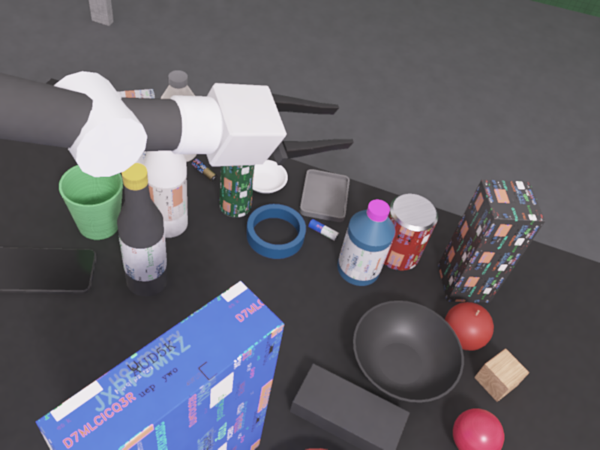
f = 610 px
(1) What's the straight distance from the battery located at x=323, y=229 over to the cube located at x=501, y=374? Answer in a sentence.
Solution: The real-world distance between the battery located at x=323, y=229 and the cube located at x=501, y=374 is approximately 13.8 inches.
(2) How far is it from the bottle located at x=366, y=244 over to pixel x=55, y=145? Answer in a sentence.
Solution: The vector from the bottle located at x=366, y=244 to pixel x=55, y=145 has a length of 19.5 inches.
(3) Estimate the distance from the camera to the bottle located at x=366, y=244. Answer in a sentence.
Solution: The picture puts the bottle located at x=366, y=244 at a depth of 34.5 inches.
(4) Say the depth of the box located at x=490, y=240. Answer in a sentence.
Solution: The box located at x=490, y=240 has a depth from the camera of 33.0 inches.
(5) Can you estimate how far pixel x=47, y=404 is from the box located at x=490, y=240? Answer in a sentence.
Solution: A string stretched from the box located at x=490, y=240 to pixel x=47, y=404 would measure 24.5 inches.
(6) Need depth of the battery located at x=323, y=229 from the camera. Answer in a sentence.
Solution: The distance between the lens and the battery located at x=323, y=229 is 39.4 inches.
